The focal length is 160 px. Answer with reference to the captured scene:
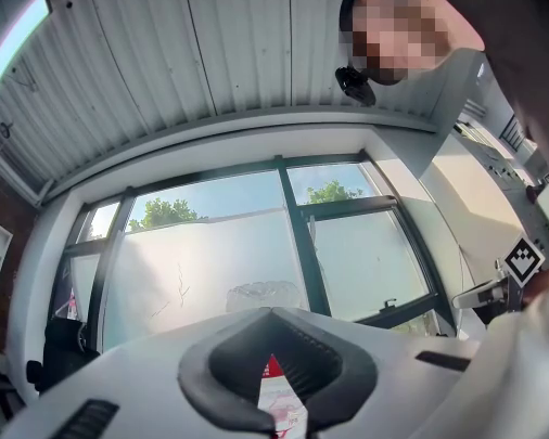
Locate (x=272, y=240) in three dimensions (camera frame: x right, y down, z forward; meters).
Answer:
(-0.011, 0.145, 1.136)

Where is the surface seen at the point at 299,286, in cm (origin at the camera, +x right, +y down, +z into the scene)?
(15.5, 40.2, 92.7)

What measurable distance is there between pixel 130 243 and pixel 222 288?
3.380 ft

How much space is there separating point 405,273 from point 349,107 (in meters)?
1.574

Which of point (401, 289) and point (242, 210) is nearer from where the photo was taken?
point (401, 289)

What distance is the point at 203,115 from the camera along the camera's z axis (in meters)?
1.344

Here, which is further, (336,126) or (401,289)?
(336,126)

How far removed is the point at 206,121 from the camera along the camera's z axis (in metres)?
1.312

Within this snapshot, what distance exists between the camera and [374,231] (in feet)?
3.643

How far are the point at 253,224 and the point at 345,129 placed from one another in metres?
1.223

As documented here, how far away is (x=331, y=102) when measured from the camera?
141.8cm

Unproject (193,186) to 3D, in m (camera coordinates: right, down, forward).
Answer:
(-0.795, -0.329, 1.503)

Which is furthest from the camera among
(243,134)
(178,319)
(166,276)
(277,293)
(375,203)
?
(243,134)

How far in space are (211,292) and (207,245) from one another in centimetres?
34.5

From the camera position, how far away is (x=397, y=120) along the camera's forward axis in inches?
54.99

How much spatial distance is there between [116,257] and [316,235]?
173.5 centimetres

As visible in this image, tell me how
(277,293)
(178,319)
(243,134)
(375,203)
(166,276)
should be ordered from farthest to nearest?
1. (243,134)
2. (375,203)
3. (166,276)
4. (178,319)
5. (277,293)

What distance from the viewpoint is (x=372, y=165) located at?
56.91 inches

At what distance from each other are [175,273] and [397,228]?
1.712 meters

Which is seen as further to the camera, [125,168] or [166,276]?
[125,168]

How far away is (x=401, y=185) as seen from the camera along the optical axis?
115.2 cm

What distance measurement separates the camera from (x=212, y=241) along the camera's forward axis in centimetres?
115.5

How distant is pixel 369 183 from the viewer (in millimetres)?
1460
